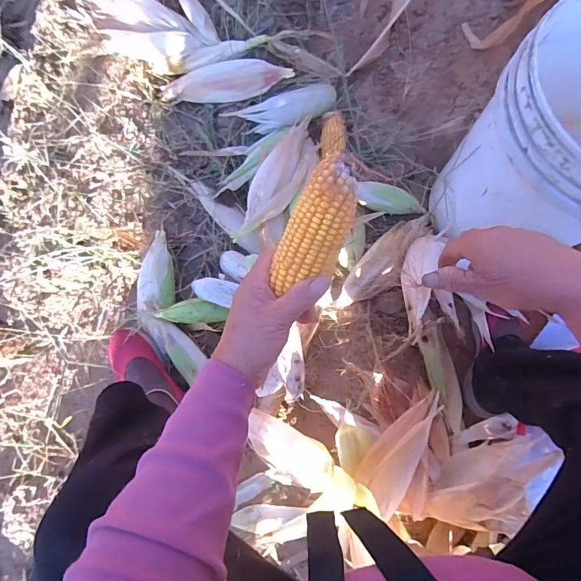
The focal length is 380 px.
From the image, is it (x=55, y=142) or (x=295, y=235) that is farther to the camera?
(x=55, y=142)

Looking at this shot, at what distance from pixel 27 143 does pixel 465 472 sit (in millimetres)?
1058

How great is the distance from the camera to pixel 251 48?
798 mm

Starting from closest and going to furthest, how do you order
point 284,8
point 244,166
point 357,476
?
point 357,476, point 244,166, point 284,8

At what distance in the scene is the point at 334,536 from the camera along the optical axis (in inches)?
14.97

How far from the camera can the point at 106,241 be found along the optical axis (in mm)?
788

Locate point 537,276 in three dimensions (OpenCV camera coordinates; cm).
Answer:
(19.0, -1.1, 29.4)

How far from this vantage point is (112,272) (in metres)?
0.81

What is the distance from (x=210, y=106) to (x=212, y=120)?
45 millimetres

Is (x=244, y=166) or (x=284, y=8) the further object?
(x=284, y=8)

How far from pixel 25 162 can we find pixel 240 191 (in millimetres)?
464

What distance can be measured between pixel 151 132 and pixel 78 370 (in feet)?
1.72

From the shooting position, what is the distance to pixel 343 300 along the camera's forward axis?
2.444 feet

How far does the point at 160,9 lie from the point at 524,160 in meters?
0.77

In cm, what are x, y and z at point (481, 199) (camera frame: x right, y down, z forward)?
(30.7, -14.6, 61.5)

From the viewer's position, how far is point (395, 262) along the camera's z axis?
727 millimetres

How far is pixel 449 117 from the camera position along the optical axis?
814mm

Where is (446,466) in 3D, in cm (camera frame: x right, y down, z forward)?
(26.0, 29.3, 64.0)

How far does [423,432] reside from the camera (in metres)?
0.61

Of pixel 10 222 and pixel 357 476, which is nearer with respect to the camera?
pixel 357 476

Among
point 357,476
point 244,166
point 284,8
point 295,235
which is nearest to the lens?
point 295,235

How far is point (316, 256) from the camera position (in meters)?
0.32

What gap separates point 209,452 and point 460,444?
557mm
